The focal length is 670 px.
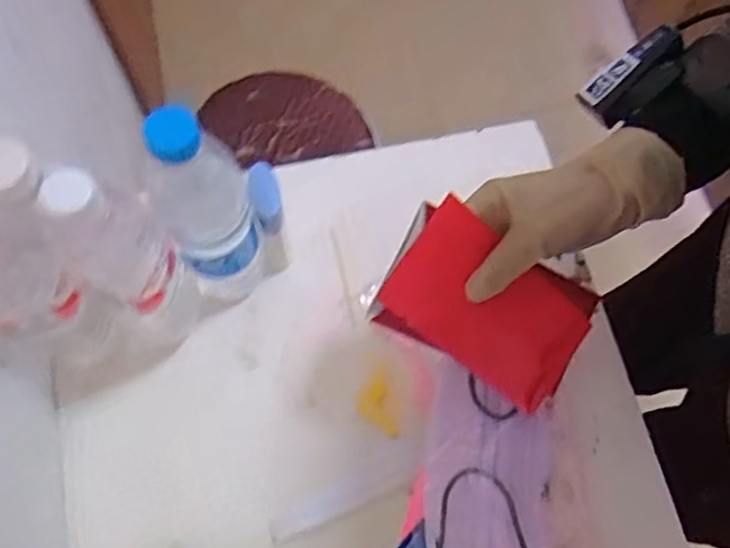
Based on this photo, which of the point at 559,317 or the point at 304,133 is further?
the point at 304,133

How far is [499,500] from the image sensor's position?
48.7 centimetres

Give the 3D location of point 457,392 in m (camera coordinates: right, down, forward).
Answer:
(0.070, 0.090, 0.507)

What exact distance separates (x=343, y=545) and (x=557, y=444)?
0.593 feet

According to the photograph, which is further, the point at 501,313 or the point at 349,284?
the point at 349,284

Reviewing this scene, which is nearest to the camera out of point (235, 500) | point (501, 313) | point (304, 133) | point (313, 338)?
point (501, 313)

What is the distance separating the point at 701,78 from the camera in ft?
1.393

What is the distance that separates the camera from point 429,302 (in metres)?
0.442

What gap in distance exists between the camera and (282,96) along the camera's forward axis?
1024 millimetres

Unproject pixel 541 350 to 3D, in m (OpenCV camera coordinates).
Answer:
(0.127, 0.055, 0.481)

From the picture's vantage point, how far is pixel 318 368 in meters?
0.554

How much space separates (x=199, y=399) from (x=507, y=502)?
0.248 m

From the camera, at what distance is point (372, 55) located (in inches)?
93.25

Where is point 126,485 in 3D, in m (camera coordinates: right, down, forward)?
(-0.177, 0.157, 0.496)

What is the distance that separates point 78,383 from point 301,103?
2.021ft

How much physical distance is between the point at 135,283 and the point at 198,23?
1.820 m

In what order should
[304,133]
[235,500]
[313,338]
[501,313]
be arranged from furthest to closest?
[304,133] > [313,338] > [235,500] > [501,313]

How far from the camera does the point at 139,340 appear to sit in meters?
0.551

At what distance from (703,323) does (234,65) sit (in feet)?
5.912

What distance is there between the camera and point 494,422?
19.76 inches

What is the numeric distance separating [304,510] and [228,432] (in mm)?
84

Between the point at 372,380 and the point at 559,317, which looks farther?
the point at 372,380

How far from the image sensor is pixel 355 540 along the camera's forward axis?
20.12 inches
